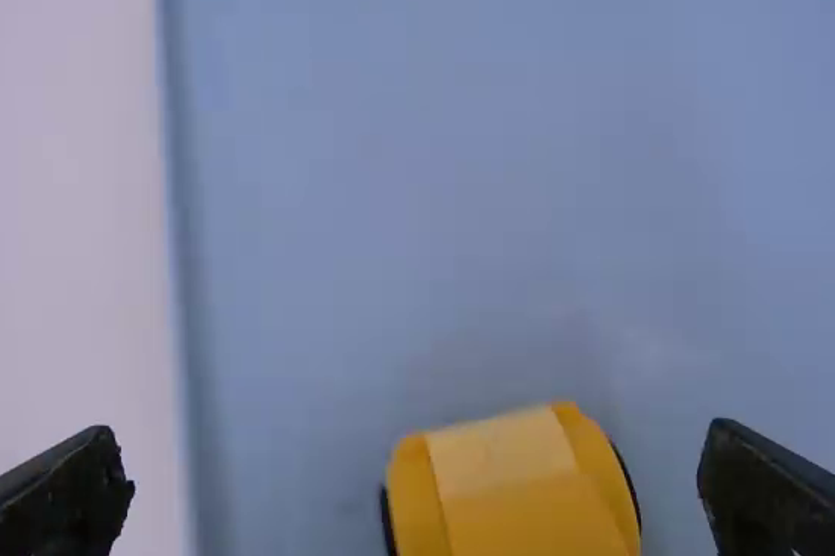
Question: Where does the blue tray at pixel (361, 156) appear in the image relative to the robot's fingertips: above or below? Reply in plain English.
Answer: The blue tray at pixel (361, 156) appears above the robot's fingertips in the image.

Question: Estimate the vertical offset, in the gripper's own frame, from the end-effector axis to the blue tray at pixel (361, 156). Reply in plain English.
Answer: In the wrist view, the vertical jog that puts the tool tip in line with the blue tray is 9 mm up.

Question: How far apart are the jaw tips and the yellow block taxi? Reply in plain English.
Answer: The yellow block taxi lies roughly 46 mm from the fingertips.

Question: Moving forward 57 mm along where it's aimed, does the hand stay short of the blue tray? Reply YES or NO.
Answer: YES

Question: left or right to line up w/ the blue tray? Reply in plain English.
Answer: The blue tray lies to the gripper's left.

